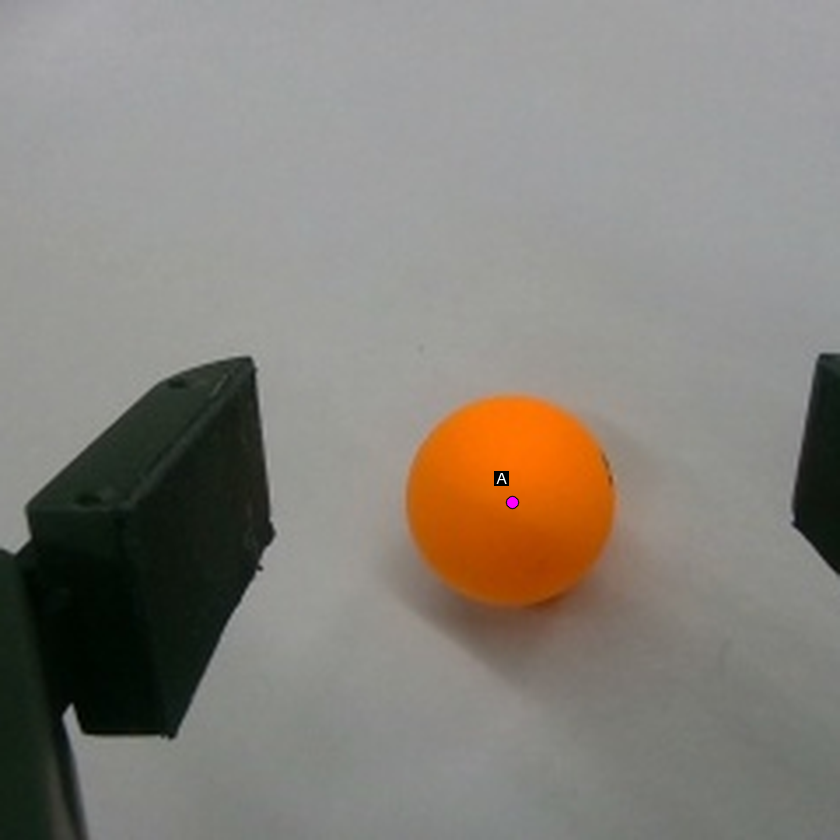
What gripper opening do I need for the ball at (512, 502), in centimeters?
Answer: 3.8 cm
